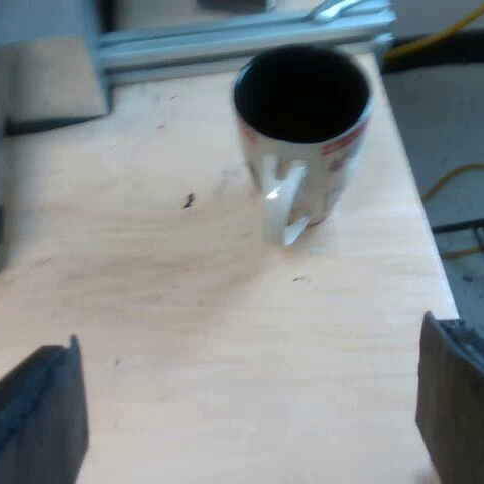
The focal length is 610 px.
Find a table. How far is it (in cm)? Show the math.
Location: (199, 313)
Edges: (5, 269), (442, 269)
Size in the image = 442 − 5 = 437 px
Physical size ≈ 30.0 cm
Distance from the camera = focal length × physical size / size in the image = 610 × 30.0 / 437 = 41.9 cm
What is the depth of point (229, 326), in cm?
39.9
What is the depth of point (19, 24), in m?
0.454
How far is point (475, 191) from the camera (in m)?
1.332
